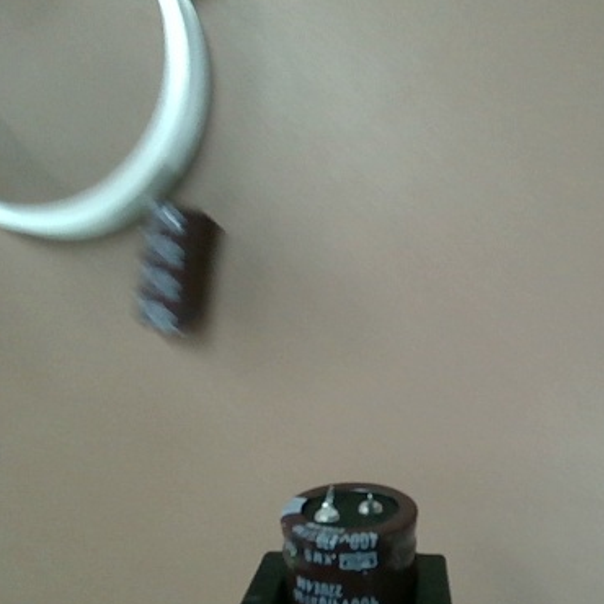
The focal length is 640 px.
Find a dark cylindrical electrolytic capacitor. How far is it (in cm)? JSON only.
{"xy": [348, 532], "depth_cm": 12.7}
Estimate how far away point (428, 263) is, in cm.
32.2
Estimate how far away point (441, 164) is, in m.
0.318
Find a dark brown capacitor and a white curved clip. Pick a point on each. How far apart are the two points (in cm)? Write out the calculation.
Dark brown capacitor: pixel (178, 234), depth ≈ 30.9 cm
White curved clip: pixel (113, 203), depth ≈ 31.9 cm
Gap across the image ≈ 4.1 cm
Depth gap = 31.9 - 30.9 = 1.0 cm
Distance = √(gap across the image² + depth gap²) = √(4.1² + 1.0²) = 4.2 cm
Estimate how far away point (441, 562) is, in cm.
15.6
